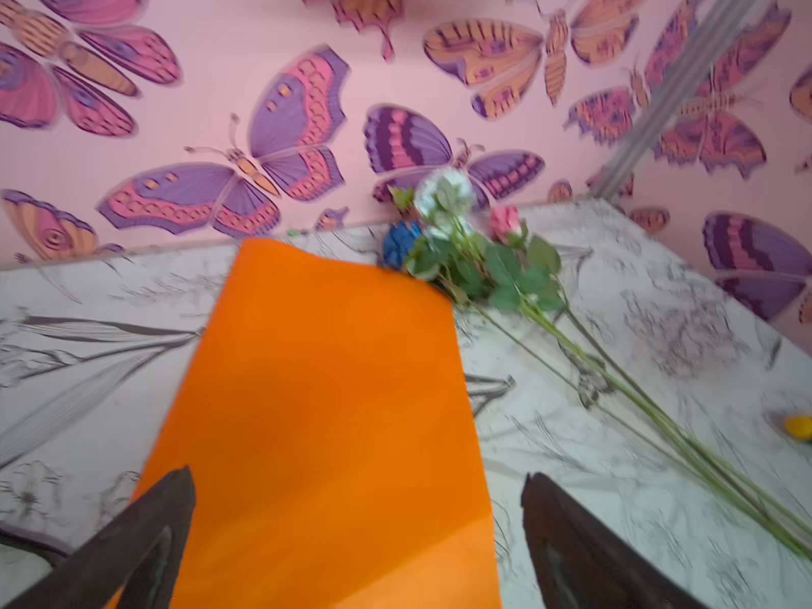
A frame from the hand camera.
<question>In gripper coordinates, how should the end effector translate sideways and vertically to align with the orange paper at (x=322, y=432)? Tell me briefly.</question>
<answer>Move the gripper 1.1 inches left and 6.1 inches down.</answer>
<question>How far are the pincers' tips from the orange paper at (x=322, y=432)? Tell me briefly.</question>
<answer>The fingertips are 9.0 inches from the orange paper.</answer>
